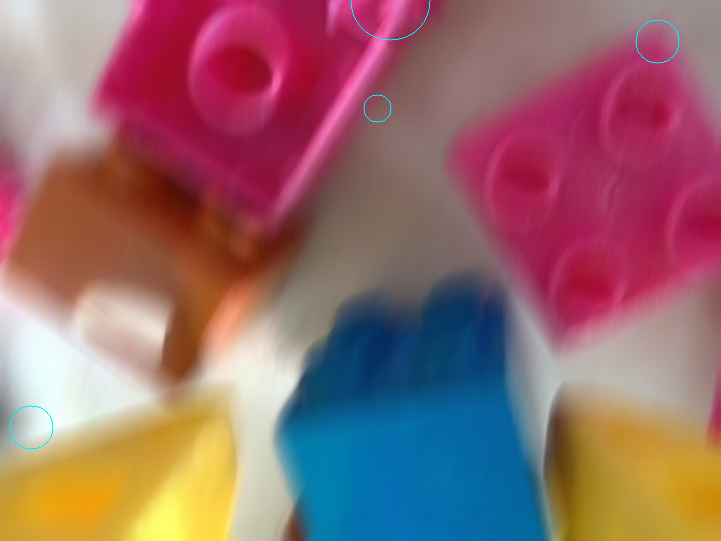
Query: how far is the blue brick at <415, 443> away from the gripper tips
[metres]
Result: 0.012 m
